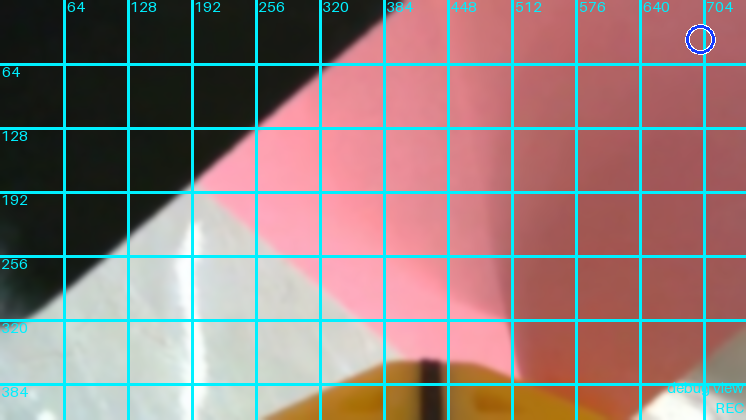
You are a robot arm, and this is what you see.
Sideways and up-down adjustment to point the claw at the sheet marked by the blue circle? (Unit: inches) 1.1 in to the right and 1.8 in up.
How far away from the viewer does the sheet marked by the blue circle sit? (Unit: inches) Maybe 3.0 in.
